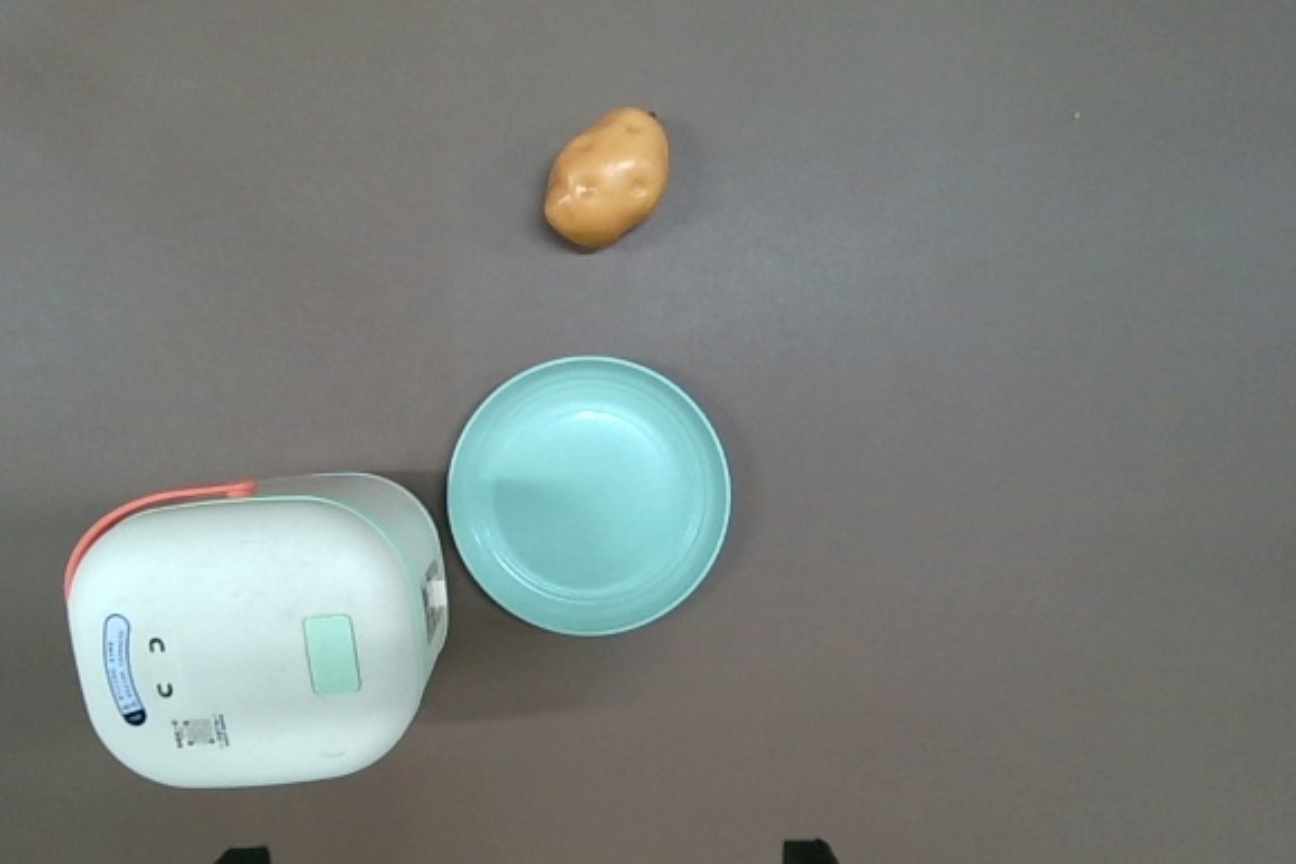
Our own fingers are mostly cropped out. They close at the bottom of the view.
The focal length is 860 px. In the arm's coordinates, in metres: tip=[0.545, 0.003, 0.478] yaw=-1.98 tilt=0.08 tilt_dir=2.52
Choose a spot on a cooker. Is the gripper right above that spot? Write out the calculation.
Cooker: at (260, 637)
Where the gripper would land: (591, 475)
Gap right in the picture ≈ -0.174 m
Gap up in the picture ≈ -0.058 m
Picture right, in the arm's axes = (cos(yaw), sin(yaw)) = (cos(-1.98), sin(-1.98)) = (-0.398, -0.917)
Picture up, in the arm's axes = (-sin(yaw), cos(yaw)) = (0.917, -0.398)
Move = gap right · picture right + gap up · picture up = -0.174 · (-0.398, -0.917) + (-0.058) · (0.917, -0.398) = (0.016, 0.183) m
Target = tip + move = (0.545, 0.003) + (0.016, 0.183) = (0.561, 0.186) m
Length of the move = √(0.016² + 0.183²) = 0.184 m
Lined up (within 0.02 m)? 0.184 ≥ 0.02, so no
